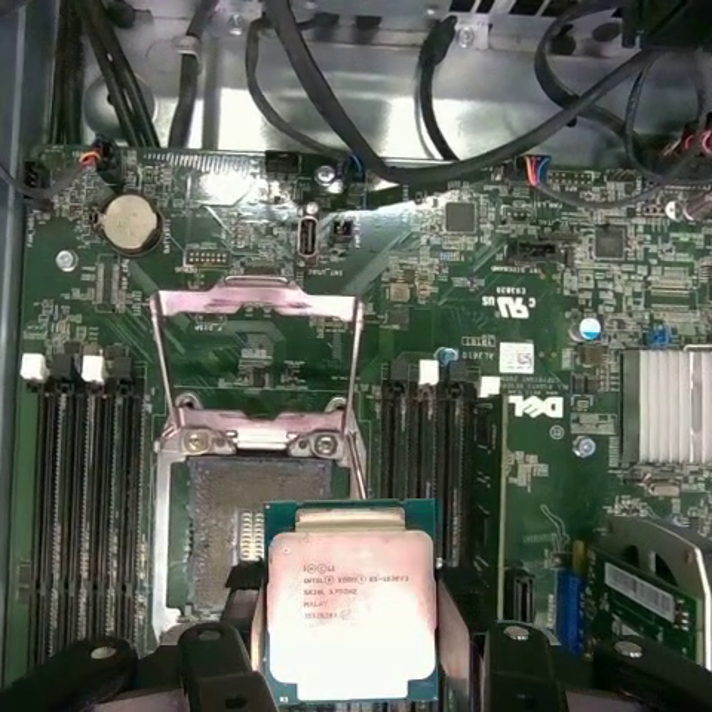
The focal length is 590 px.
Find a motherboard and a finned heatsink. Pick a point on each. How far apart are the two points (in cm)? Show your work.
Motherboard: at (543, 328), depth ~ 22.3 cm
Finned heatsink: at (690, 405), depth ~ 21.5 cm
Gap across the image ~ 5.9 cm
Depth gap = 22.3 - 21.5 = 0.8 cm
Straight-line distance = sqrt(gap across the image**2 + depth gap**2) = sqrt(5.9**2 + 0.8**2) = 6.0 cm
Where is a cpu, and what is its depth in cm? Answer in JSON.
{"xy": [350, 608], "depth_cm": 14.5}
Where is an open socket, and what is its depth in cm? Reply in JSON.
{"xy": [244, 519], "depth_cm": 21.2}
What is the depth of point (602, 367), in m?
0.223
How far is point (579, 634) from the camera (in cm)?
20.6
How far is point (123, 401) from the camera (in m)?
0.211
